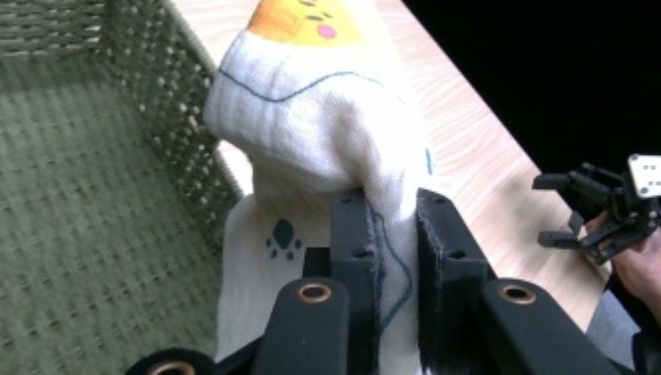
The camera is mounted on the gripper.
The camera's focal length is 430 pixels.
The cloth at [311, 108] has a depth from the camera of ten centimetres.
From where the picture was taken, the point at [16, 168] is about twenty-eight centimetres away.
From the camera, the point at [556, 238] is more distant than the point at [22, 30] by eighteen centimetres.
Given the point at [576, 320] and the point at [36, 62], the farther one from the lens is the point at [576, 320].
